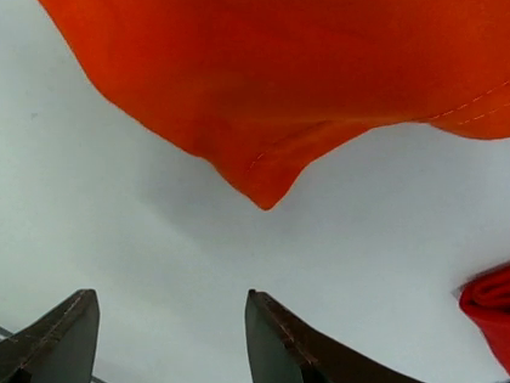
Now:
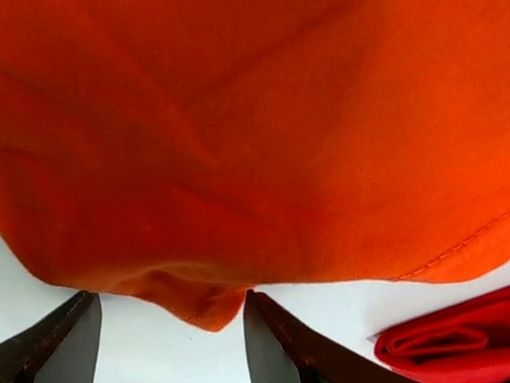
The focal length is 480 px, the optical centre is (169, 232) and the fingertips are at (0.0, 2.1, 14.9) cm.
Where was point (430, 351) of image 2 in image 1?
out of view
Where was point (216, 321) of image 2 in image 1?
[267, 191]
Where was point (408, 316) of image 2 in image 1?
[502, 260]
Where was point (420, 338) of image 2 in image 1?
out of view
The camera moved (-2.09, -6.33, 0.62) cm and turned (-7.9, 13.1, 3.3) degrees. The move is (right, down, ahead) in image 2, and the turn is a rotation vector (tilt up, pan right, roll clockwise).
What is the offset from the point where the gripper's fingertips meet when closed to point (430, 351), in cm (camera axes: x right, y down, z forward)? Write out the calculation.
In image 1: out of view, so can't triangulate
Depth ≈ 21.9 cm
Right of the camera ≈ 12.1 cm
Down from the camera ≈ 5.5 cm
From the fingertips = (right, down, depth) − fingertips = (12.1, 5.5, 21.9) − (0.0, 2.1, 14.9) = (12.1, 3.4, 7.0) cm
Between the fingers? no
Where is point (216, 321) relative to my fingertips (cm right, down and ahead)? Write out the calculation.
In image 1: (267, 191)
Lens distortion: small
Corrected for the turn = (267, 191) rotated by (7.9, -13.1, -3.3) degrees = (152, 122)
Parallax in y = 122 − 321 = -199 px
Pixels from centre = 122 − 232 = -110 px
Depth = (focal length × move down − pixels from centre × move ahead) / parallax = (480 × (-6.33) − (-110) × 0.62) / (-199) = (-3038.4 − (-68.2)) / (-199) = -2970.2 / (-199) = 14.9 cm
Right of the camera = (x − centre x) × depth / focal length = (216 − 169) × 14.9 / 480 = 1.5 cm
Down from the camera = (y − centre y) × depth / focal length = (321 − 232) × 14.9 / 480 = 2.8 cm
From the fingertips = (right, down, depth) − fingertips = (1.5, 2.8, 14.9) − (0.0, 2.1, 14.9) = (1.5, 0.7, 0.0) cm
Between the fingers? yes
